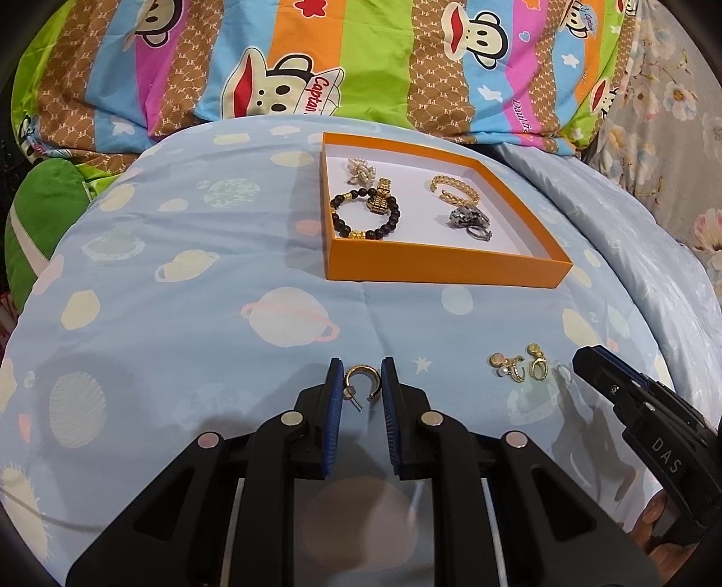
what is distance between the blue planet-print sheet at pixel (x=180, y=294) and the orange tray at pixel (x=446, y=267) Just about 6.5 inches.
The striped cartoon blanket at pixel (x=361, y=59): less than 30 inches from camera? Yes
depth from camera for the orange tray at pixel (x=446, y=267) Around 6.7 inches.
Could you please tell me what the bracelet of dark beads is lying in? In the orange-sided tray.
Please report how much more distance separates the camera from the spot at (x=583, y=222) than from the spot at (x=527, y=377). That's about 7.1 inches.
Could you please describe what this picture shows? A gripper's two jaws are around a small gold-coloured hoop on a light blue planet-print sheet, with more jewellery to the right, an orange-sided tray of jewellery behind, and a colourful cartoon blanket at the back.
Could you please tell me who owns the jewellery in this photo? I'm sorry, but the photo can't tell me who owns it.
